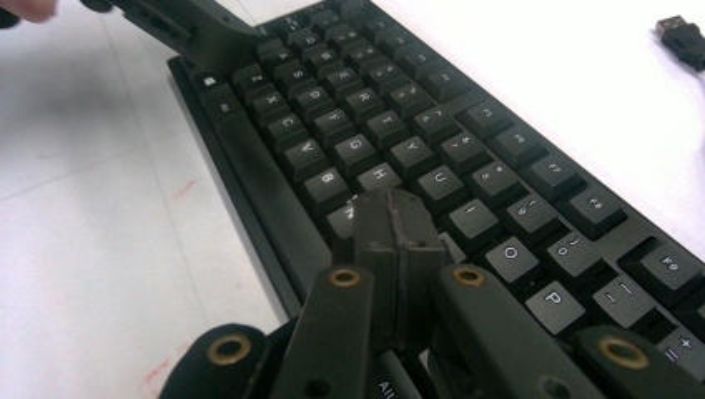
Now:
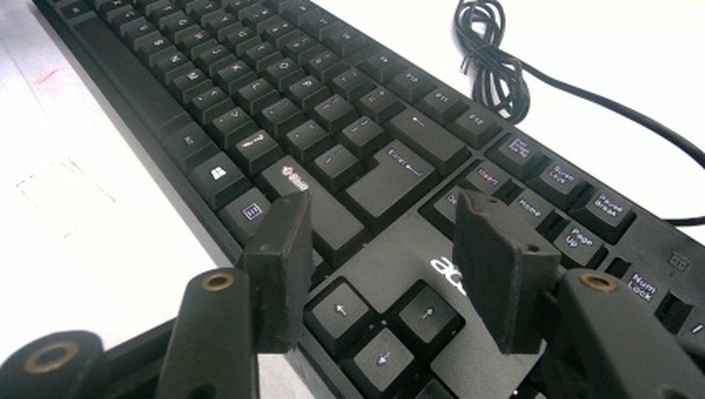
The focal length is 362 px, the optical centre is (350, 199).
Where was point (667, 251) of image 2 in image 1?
out of view
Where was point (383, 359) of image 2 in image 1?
out of view
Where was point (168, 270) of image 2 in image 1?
out of view
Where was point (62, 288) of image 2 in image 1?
out of view
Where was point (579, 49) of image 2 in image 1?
out of view
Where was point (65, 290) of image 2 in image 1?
out of view
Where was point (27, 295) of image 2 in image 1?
out of view
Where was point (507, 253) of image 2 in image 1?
on the gripper
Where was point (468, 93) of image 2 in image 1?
out of view
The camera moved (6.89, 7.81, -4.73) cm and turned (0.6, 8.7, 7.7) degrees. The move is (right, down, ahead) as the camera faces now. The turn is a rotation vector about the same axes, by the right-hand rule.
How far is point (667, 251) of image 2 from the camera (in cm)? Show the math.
In image 1: out of view, so can't triangulate
Depth ≈ 12.6 cm
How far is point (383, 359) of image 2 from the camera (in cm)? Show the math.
In image 1: out of view, so can't triangulate
Depth ≈ 10.4 cm
